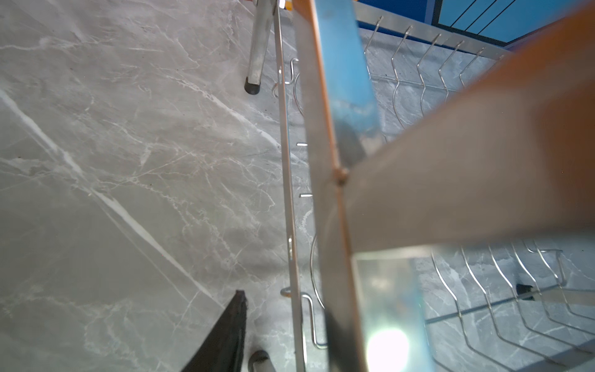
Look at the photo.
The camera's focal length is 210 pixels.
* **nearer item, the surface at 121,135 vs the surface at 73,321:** surface at 73,321
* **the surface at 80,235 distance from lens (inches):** 5.6
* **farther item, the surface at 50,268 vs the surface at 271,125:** surface at 271,125
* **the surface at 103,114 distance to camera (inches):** 6.7
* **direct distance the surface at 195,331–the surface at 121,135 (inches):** 6.0
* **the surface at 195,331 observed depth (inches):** 5.7
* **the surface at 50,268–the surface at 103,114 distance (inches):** 4.3
